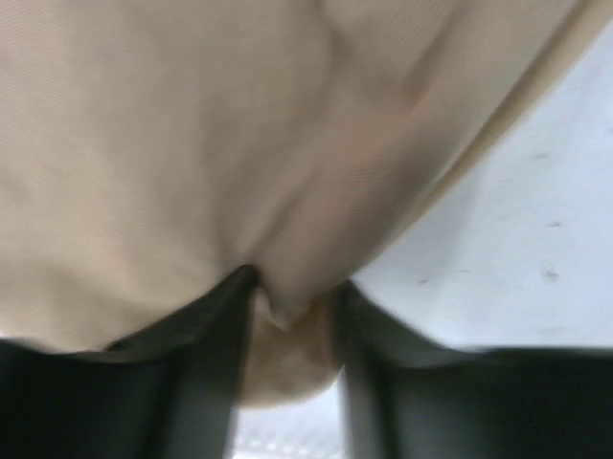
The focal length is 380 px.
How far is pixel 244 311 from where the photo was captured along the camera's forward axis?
0.129 metres

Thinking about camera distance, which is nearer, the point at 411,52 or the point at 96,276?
the point at 411,52

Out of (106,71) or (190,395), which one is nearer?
(190,395)

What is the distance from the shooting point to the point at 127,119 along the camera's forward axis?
115 mm

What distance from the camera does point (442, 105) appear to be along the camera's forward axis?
10.4cm

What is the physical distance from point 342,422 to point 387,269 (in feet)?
0.368

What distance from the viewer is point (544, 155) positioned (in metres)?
0.117

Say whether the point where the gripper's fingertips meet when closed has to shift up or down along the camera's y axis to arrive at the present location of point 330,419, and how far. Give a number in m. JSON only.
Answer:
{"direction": "down", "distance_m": 0.088}

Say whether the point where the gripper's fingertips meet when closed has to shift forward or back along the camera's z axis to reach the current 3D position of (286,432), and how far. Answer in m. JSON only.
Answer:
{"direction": "forward", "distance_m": 0.073}

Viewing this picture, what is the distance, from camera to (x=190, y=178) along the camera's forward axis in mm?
125

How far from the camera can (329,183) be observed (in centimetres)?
12.0

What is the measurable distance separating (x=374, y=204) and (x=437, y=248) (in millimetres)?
36

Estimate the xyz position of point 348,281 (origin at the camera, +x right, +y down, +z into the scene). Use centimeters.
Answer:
(1.5, 1.6, 12.6)

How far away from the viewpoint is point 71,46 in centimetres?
10.4

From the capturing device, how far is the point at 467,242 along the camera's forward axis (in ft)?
0.450

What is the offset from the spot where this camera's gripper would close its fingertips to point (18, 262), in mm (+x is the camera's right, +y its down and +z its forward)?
(-110, -6, 1)

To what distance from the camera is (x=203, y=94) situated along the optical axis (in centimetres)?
10.9

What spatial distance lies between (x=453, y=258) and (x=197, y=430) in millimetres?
106

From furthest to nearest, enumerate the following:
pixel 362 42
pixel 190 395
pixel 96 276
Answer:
1. pixel 96 276
2. pixel 362 42
3. pixel 190 395

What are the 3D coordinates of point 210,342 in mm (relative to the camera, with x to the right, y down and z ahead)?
(-22, 25, 86)

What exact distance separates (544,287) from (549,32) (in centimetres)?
9.6

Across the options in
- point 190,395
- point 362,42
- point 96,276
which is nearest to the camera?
point 190,395

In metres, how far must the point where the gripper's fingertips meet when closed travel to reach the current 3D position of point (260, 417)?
0.111

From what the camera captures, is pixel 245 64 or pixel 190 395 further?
pixel 245 64

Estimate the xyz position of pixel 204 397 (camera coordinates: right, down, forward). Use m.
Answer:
(-0.022, 0.036, 0.082)

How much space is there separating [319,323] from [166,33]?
10.7cm

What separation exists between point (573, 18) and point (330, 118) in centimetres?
6.5
